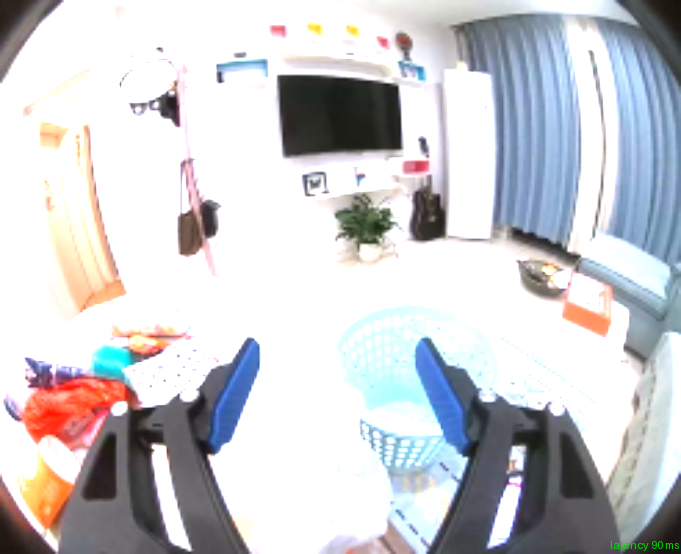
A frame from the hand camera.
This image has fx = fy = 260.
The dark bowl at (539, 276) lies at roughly 82.3 cm from the camera.
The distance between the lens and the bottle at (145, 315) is 25.5 cm.
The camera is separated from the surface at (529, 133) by 174.0 cm.
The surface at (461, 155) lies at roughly 205.5 cm from the camera.
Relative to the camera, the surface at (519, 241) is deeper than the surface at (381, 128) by 45.3 cm.
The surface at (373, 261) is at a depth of 209.2 cm.
